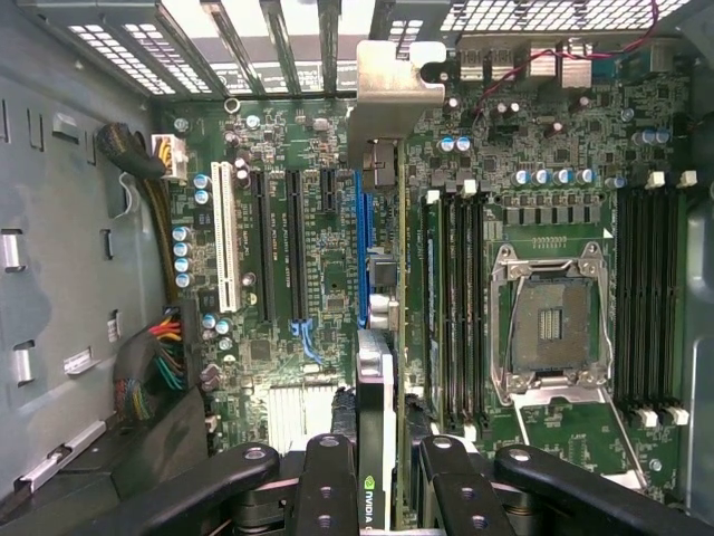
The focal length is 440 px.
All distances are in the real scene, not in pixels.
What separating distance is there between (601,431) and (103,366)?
0.30 m

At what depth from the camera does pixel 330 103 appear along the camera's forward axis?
26.0cm

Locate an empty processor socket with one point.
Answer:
[552,325]

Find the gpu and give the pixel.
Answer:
(379,374)

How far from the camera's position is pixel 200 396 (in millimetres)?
244

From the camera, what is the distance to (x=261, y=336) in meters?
0.27

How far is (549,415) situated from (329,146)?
22.0cm

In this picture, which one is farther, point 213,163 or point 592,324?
point 592,324

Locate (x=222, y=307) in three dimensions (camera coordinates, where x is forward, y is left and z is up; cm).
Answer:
(25.3, 7.7, -2.0)

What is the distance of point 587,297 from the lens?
0.28 m

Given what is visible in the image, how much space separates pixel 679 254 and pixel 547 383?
0.388 feet

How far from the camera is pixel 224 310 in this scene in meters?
0.26

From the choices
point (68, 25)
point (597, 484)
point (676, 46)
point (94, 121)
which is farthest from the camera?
point (676, 46)

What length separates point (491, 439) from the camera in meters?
0.28

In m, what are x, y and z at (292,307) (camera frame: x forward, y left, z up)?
(0.266, 0.038, -0.021)

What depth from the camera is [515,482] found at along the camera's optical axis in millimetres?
92

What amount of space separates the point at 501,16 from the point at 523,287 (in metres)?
0.15

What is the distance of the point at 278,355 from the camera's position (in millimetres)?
270

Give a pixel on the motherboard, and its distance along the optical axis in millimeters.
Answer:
(296, 367), 271 millimeters

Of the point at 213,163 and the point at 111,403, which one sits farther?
the point at 213,163
